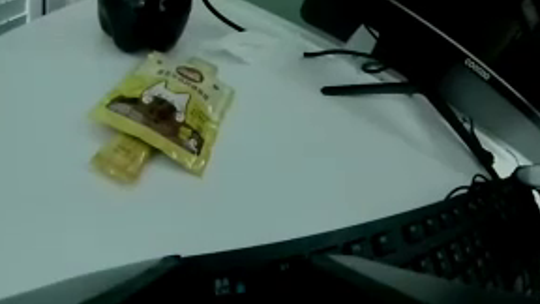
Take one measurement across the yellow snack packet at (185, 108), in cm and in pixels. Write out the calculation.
Actual size: about 7.4 cm
Edges: (127, 78), (218, 126)
Size in the image = sqrt((218 - 127)^2 + (126 - 78)^2) = 103 px
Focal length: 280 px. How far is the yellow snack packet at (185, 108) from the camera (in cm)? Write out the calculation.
Distance = focal length * actual size / size in the image = 280 * 7.4 / 103 = 20.1 cm
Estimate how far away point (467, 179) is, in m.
0.303
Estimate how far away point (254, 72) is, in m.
0.288
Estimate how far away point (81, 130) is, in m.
0.164
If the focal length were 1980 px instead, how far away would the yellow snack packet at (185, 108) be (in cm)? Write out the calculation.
Distance = focal length * actual size / size in the image = 1980 * 7.4 / 103 = 142.3 cm
